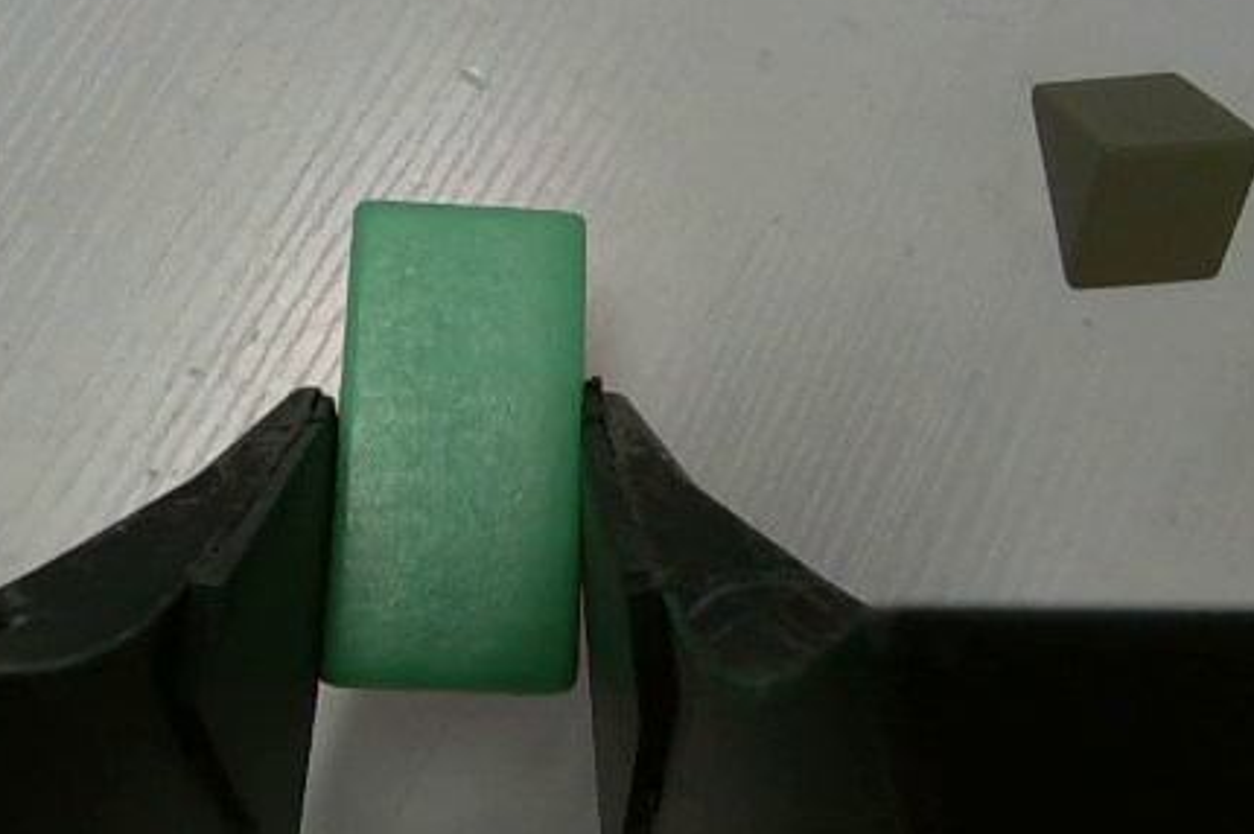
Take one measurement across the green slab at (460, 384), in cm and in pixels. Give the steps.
Real size: about 5.8 cm
Edges: (449, 690), (467, 209)
Size in pixels = sqrt((467 - 449)^2 + (690 - 209)^2) = 481 px
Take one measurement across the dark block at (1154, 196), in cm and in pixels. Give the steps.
Real size: about 3.8 cm
Edges: (1145, 78), (1162, 281)
Size in pixels = sqrt((1162 - 1145)^2 + (281 - 78)^2) = 204 px
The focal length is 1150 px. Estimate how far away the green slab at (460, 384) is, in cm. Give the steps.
Depth = focal length * real size / size in pixels = 1150 * 5.8 / 481 = 13.9 cm
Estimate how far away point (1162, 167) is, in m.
0.194
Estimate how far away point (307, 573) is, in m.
0.123
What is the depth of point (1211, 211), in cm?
20.0
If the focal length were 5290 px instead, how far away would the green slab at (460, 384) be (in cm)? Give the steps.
Depth = focal length * real size / size in pixels = 5290 * 5.8 / 481 = 63.8 cm
